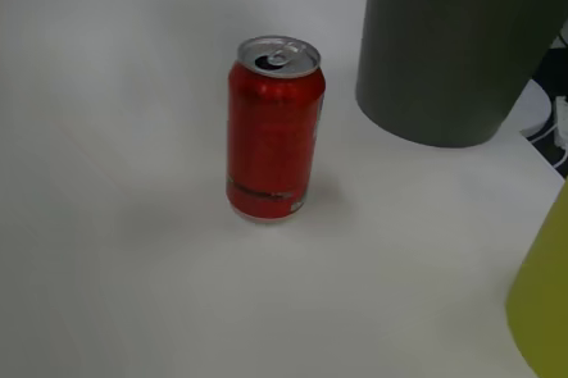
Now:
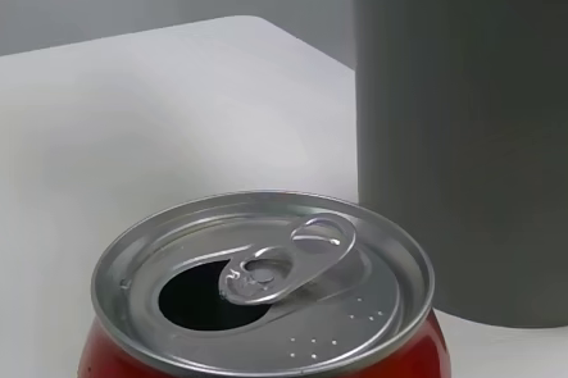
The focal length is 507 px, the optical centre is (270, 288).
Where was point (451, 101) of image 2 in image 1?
[405, 8]
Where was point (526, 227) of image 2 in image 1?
[431, 81]
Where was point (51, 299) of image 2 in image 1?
[181, 85]
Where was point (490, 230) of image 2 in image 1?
[415, 81]
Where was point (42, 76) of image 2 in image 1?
out of view
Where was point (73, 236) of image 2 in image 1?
[192, 58]
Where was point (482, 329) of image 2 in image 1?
[406, 142]
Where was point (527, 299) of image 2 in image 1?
[430, 126]
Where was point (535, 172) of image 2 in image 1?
[436, 50]
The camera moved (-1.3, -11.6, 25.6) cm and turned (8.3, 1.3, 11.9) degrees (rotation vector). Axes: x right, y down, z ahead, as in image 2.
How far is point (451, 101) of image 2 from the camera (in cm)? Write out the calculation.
In image 1: (405, 8)
Lens distortion: small
Corrected for the turn = (405, 8) rotated by (-8.3, -1.3, -11.9) degrees = (335, 79)
Disparity in x = 335 - 451 = -116 px
Pixels from centre = 335 - 270 = 65 px
Depth = (focal length * move right - pixels from centre * move ahead) / disparity = (507 * (-1.3) - 65 * 25.6) / (-116) = (-659.1 - 1664) / (-116) = -2323.1 / (-116) = 20.0 cm
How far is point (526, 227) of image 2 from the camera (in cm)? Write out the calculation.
In image 1: (431, 81)
Lens distortion: small
Corrected for the turn = (431, 81) rotated by (-8.3, -1.3, -11.9) degrees = (375, 137)
Disparity in x = 375 - 526 = -151 px
Pixels from centre = 375 - 270 = 105 px
Depth = (focal length * move right - pixels from centre * move ahead) / disparity = (507 * (-1.3) - 105 * 25.6) / (-151) = (-659.1 - 2688) / (-151) = -3347.1 / (-151) = 22.2 cm
